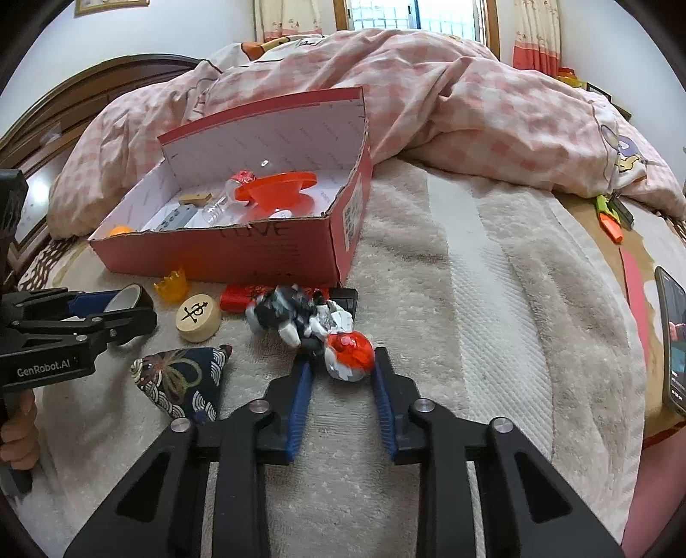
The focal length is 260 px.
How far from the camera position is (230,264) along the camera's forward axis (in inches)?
6.08

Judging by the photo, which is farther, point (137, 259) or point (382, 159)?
point (382, 159)

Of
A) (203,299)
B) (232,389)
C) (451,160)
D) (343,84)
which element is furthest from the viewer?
(451,160)

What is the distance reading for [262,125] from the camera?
0.757 ft

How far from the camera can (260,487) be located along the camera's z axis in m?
0.049

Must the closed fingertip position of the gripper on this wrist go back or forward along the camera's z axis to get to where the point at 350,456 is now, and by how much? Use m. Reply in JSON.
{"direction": "back", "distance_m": 0.034}

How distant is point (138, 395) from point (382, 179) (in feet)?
0.897

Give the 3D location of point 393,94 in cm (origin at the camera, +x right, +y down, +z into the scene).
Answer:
(5.2, -20.0, 21.5)

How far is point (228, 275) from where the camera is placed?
164 mm

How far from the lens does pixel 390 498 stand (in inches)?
3.17

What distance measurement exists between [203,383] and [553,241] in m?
0.228

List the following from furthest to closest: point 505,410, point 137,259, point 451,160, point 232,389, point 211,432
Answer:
point 451,160, point 137,259, point 232,389, point 505,410, point 211,432

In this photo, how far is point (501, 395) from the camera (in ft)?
0.329

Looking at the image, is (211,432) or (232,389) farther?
(232,389)

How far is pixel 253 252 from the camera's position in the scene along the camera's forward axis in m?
0.142

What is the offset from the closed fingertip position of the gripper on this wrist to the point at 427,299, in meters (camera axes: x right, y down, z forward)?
(0.047, -0.030, 0.016)

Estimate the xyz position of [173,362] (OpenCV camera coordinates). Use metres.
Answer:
(-0.075, 0.033, 0.097)

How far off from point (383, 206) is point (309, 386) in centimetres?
15.5

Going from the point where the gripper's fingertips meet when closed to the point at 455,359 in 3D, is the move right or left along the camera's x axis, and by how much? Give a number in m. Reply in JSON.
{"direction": "right", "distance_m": 0.054}

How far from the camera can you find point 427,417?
0.228ft

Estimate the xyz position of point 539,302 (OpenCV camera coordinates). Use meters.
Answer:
(0.112, 0.008, 0.121)

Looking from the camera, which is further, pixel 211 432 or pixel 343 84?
pixel 343 84

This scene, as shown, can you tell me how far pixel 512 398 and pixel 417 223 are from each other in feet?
0.422

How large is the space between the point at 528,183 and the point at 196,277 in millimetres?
332

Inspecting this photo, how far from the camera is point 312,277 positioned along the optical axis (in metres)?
0.151

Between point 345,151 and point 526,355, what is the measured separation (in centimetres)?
23.7

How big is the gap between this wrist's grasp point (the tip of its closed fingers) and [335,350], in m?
0.028
